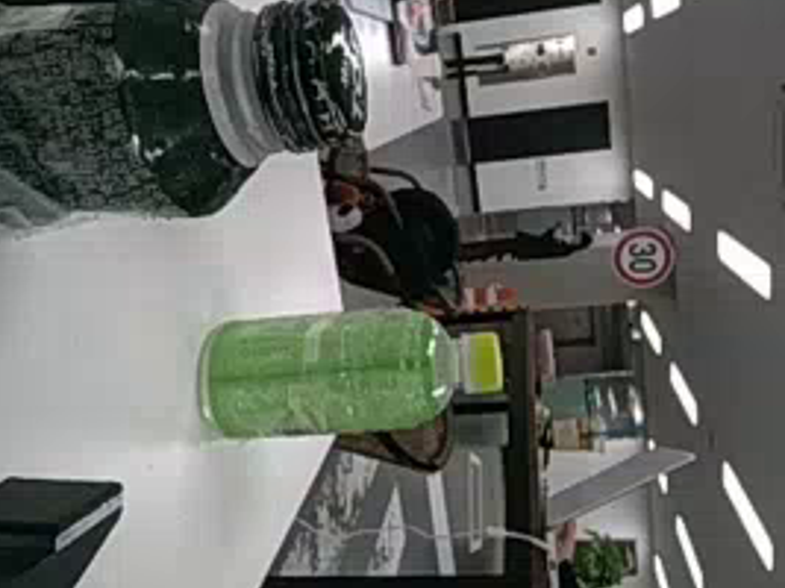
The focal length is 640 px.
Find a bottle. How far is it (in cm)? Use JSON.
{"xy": [104, 107], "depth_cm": 14.2}
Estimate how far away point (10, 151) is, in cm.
14.7
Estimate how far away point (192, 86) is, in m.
0.144
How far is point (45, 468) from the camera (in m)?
0.233
